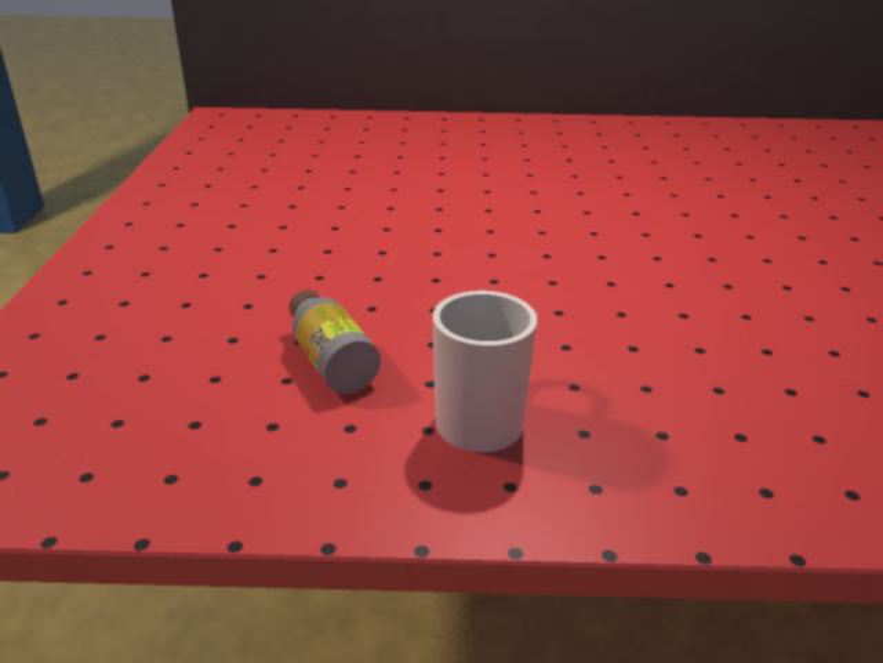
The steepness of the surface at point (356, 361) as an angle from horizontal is 90°.
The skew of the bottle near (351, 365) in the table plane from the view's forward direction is 29°.
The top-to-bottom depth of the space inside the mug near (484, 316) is 8.8 cm.
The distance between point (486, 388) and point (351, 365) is 12.4 cm.
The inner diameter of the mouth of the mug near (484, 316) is 6.2 cm.
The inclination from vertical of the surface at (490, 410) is 2°.
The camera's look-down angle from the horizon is 32°.
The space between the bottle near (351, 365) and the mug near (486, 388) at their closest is 5.6 cm.
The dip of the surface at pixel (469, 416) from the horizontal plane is 88°.
